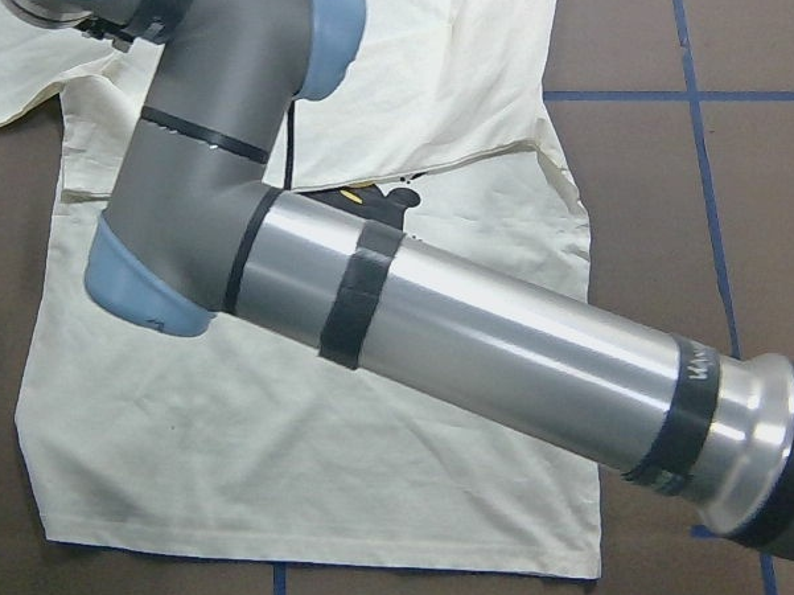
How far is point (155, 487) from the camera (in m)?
0.760
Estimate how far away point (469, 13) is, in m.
0.902
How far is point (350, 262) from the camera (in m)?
0.462
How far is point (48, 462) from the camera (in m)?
0.761
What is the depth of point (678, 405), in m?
0.436
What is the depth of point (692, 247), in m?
0.852
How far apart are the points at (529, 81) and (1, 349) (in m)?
0.548
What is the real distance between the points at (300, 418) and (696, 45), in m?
0.543
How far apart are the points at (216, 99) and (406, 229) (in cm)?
40.7
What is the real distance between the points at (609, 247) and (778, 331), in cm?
16.1
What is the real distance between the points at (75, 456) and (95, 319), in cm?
12.1
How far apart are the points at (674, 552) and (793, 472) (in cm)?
38.6
